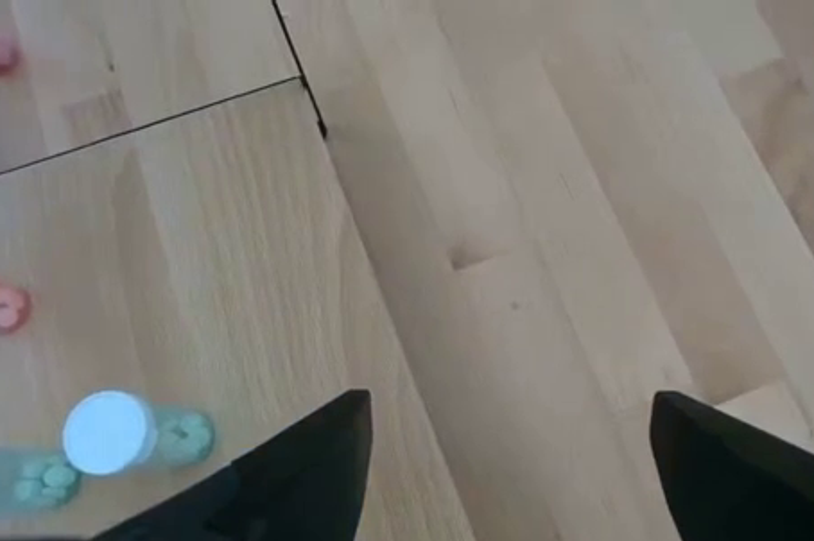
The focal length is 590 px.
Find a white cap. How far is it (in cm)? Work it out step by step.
Pixel: (112, 427)
Edge pixels: (63, 432), (156, 432)
Size in pixels = 156 − 63 = 93 px
Real size ≈ 2.8 cm
Depth = focal length × real size ÷ size in pixels = 590 × 2.8 ÷ 93 = 17.8 cm
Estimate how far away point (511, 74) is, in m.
0.34
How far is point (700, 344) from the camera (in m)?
0.30
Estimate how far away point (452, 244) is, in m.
0.32
